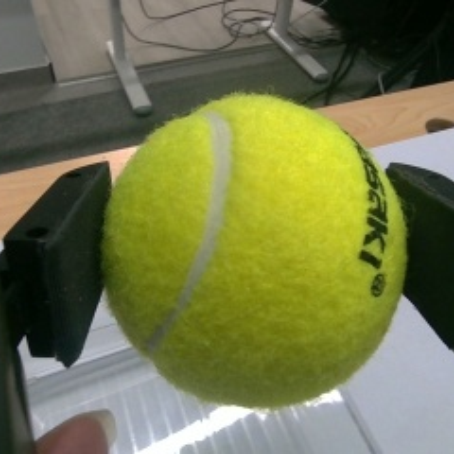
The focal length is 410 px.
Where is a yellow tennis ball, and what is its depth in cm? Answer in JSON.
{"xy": [252, 246], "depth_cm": 5.9}
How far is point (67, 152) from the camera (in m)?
1.404
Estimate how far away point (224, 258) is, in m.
0.059
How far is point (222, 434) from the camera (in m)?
0.232
